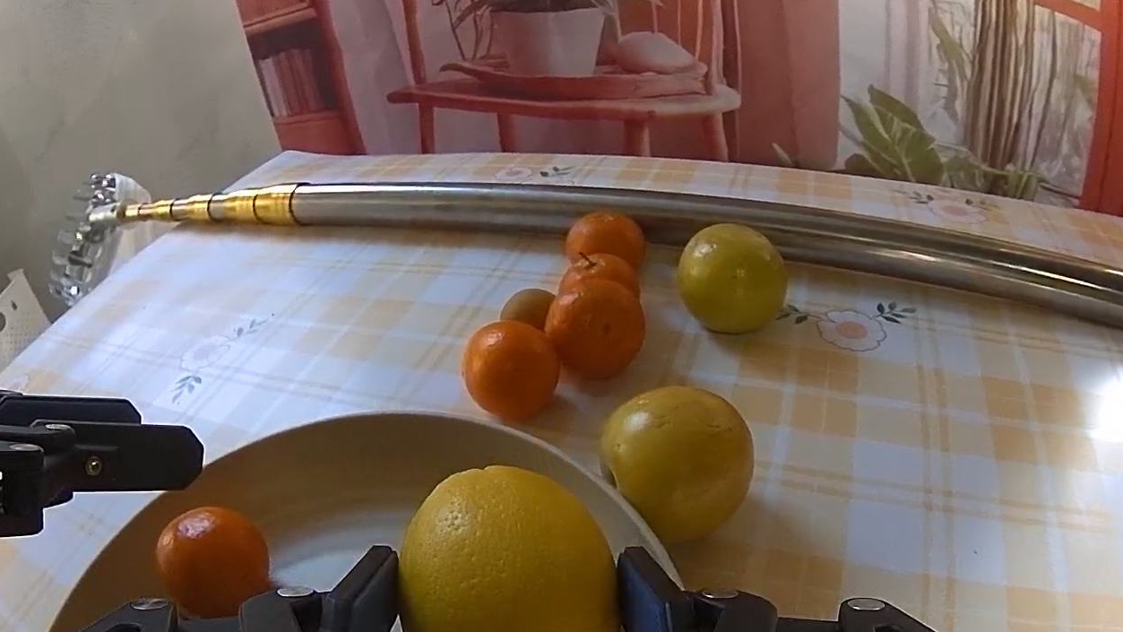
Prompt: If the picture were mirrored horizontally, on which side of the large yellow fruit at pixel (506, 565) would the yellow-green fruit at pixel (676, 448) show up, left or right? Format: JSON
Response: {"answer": "left"}

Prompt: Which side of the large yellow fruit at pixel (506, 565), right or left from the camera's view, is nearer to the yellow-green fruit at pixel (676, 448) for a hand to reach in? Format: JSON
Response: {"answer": "right"}

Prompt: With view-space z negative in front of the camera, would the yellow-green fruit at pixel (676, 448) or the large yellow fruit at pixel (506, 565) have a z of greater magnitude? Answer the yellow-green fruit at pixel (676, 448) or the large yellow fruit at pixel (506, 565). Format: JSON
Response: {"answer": "the yellow-green fruit"}

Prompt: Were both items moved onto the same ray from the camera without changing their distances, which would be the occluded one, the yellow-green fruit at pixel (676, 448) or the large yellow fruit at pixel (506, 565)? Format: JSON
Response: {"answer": "the yellow-green fruit"}

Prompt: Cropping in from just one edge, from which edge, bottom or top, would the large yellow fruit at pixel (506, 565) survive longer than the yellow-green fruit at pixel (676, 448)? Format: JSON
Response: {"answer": "top"}

